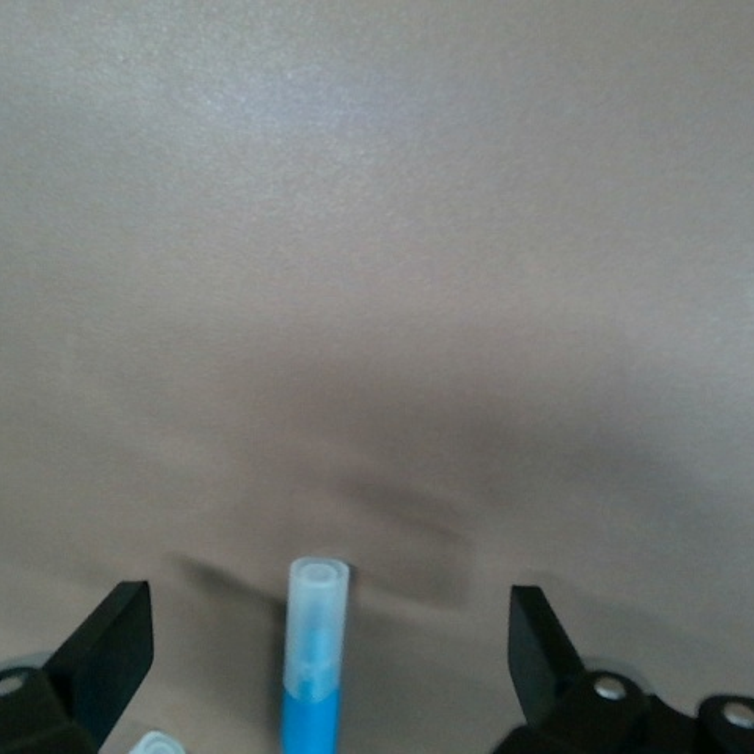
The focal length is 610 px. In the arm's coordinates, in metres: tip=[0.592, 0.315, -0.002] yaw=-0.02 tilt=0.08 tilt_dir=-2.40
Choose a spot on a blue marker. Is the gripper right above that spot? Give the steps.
Blue marker: at (319, 580)
Where the gripper would land: (337, 600)
Error right in the picture ~ -0.005 m
Error up in the picture ~ 0.006 m
Picture right, in the arm's axes = (cos(yaw), sin(yaw)) = (cos(-0.02), sin(-0.02)) = (1.000, -0.020)
Picture up, in the arm's axes = (-sin(yaw), cos(yaw)) = (0.020, 1.000)
Move = error right * picture right + error up * picture up = -0.005 * (1.000, -0.020) + 0.006 * (0.020, 1.000) = (-0.005, 0.006) m
New position = tip + move = (0.592, 0.315) + (-0.005, 0.006) = (0.587, 0.321) m
Distance to move = sqrt((-0.005)**2 + 0.006**2) = 0.008 m
Lined up (within 0.02 m)? 0.008 < 0.02, so yes
